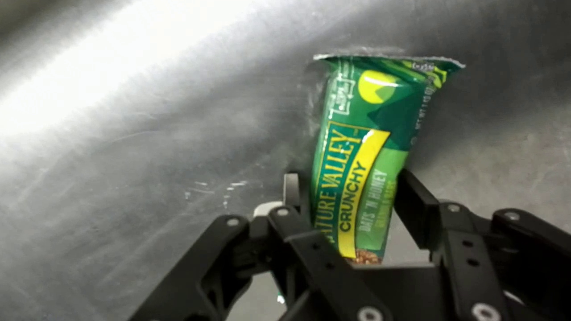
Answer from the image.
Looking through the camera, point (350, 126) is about 13.6 cm away.
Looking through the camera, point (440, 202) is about 12.4 cm away.
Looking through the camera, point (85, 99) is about 15.5 cm away.
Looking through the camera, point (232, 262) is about 10.9 cm away.
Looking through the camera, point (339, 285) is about 7.8 cm away.
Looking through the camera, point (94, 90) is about 15.4 cm away.
